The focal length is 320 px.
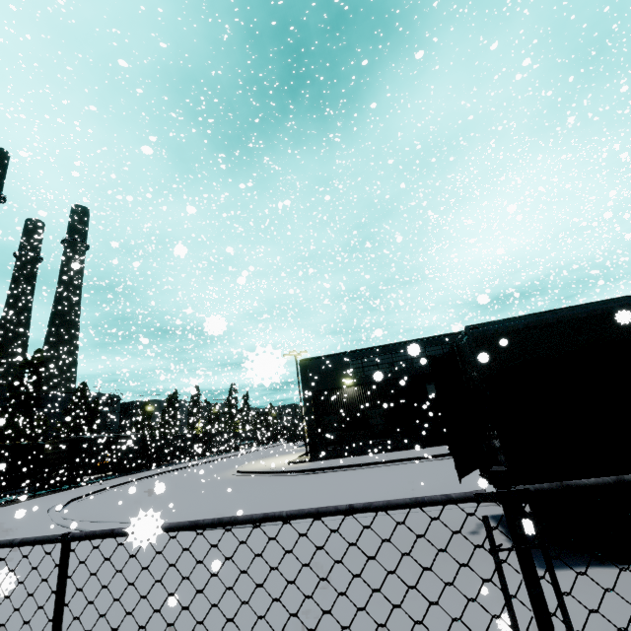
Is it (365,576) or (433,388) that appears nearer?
(365,576)

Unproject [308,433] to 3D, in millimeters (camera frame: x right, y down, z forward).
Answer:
(-574, 9149, 24500)

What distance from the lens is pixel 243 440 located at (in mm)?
73500

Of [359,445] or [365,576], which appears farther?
[359,445]

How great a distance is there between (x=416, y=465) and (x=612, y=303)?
14410 mm

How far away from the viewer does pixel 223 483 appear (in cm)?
2103

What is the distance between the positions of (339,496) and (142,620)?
8.81m

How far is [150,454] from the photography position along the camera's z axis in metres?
44.6

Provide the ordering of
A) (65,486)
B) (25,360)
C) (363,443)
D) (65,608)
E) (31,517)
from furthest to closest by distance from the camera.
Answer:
(25,360)
(65,486)
(363,443)
(31,517)
(65,608)

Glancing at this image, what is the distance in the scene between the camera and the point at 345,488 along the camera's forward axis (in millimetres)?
13633

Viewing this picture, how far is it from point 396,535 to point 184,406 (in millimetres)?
83273

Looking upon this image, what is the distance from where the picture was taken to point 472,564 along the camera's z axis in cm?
494

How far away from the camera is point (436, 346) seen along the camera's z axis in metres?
24.8

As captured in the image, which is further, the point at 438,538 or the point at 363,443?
the point at 363,443

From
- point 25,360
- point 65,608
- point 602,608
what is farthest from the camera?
point 25,360

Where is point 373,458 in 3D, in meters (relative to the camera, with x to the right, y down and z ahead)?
(3.75, 9.34, 20.53)

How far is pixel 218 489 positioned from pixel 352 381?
11038 mm

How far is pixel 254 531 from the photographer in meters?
8.24

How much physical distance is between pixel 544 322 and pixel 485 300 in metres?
1.47

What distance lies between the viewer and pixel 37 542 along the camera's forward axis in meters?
1.63

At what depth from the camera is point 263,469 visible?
23.1 metres

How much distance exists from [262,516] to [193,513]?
14.4 meters

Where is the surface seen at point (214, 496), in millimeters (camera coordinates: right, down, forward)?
(-5245, 9390, 16375)
